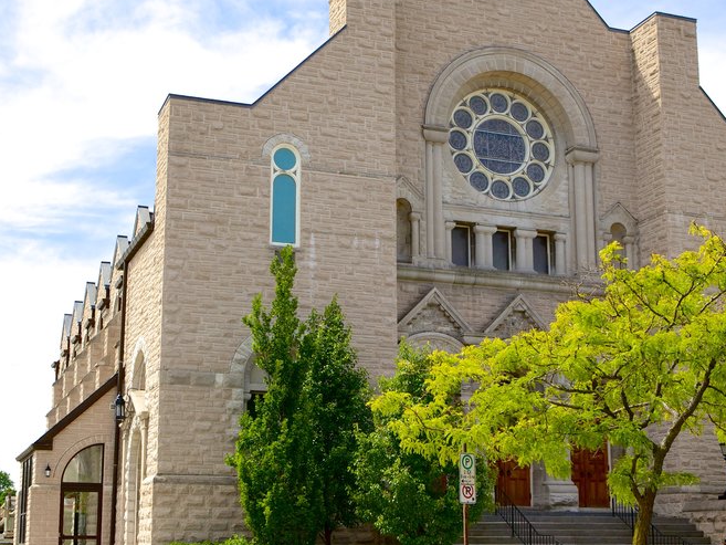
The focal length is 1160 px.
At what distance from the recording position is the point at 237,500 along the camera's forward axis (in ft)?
76.2

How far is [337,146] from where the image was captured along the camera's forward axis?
83.9ft

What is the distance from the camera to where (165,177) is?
24.4m

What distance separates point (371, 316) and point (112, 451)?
7578 millimetres

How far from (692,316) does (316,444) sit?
24.5 feet

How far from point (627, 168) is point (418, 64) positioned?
6091 millimetres

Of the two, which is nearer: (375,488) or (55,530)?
(375,488)

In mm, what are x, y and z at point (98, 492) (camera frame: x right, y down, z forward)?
(-6346, 5283, 27807)

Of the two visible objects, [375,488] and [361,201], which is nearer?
[375,488]

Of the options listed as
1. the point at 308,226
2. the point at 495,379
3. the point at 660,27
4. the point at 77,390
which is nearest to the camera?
the point at 495,379

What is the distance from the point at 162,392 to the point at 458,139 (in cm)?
1005

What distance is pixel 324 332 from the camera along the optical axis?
22749 millimetres

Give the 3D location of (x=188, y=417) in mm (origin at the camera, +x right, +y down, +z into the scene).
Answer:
(-3508, 2908, 23269)

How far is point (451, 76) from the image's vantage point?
28082 mm

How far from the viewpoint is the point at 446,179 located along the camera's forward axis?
91.8 feet

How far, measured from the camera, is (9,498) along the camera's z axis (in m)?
48.3

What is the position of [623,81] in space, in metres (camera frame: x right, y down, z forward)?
(6.74, -4.94, 30.03)

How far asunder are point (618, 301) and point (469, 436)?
128 inches

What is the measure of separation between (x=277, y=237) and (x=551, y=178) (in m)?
7.92

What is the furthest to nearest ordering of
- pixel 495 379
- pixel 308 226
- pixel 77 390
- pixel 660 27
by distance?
pixel 77 390
pixel 660 27
pixel 308 226
pixel 495 379

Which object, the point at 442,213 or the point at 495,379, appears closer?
the point at 495,379

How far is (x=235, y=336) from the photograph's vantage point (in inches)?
944

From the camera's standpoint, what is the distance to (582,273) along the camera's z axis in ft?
92.2
